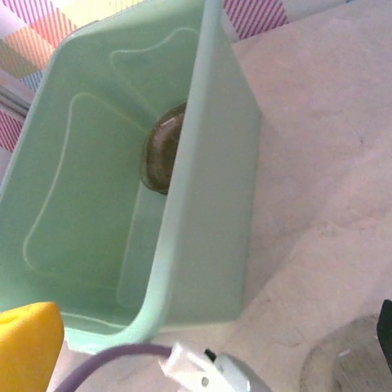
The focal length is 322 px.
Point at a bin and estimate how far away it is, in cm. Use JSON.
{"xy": [210, 212], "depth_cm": 29.2}
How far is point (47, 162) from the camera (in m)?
0.40
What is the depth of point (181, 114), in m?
0.47
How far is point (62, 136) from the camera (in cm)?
41.2
